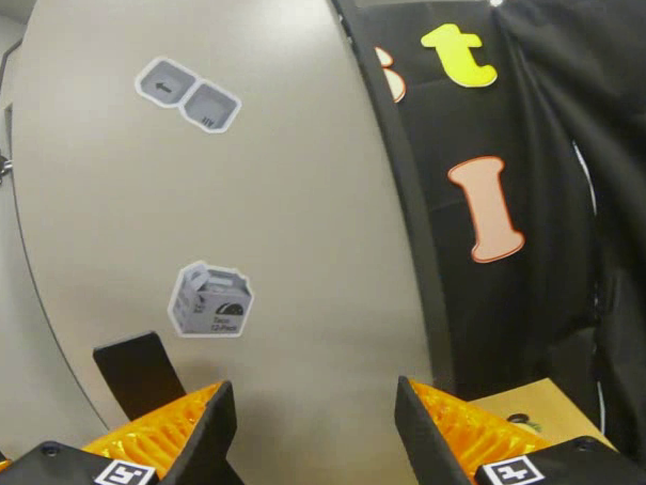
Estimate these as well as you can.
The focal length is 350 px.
Input: For this image, determine the depth of point column 162, row 465. No need to be exact. Don't use digits.
Output: Seventy-one millimetres.
Input: Estimate how far from the lens point column 334, row 94 is. No need to be exact. Don't use digits.
Output: Two hundred forty-seven millimetres.
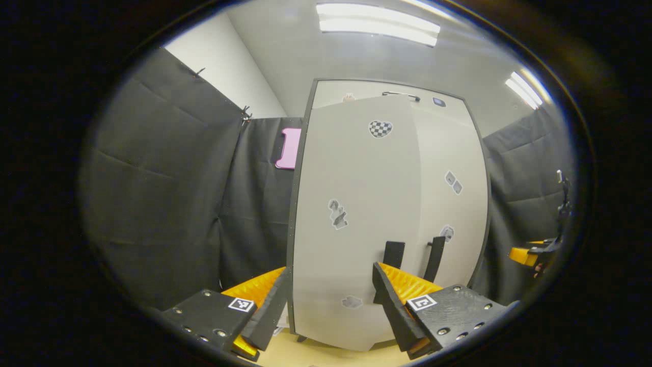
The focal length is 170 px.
Input: For this image, determine the depth of point column 256, row 104. No need to be exact. Don't use digits.
Output: One thousand five hundred thirty-eight millimetres.
Input: Estimate how far from the lens point column 206, row 200 is. No need to be exact. Don't use digits.
Output: Seven hundred fifty-nine millimetres.
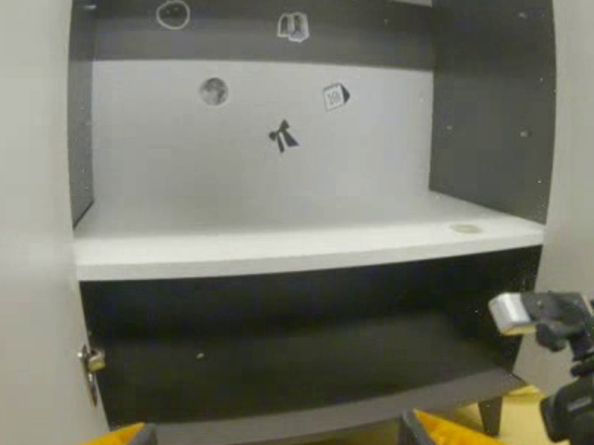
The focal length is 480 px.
Input: For this image, determine the depth of point column 223, row 75. No need to be exact. Don't use digits.
Output: Five hundred seventeen millimetres.
Input: Estimate how far from the lens point column 460, row 34 is. No need to be exact. Don't use digits.
Output: Five hundred thirty-six millimetres.
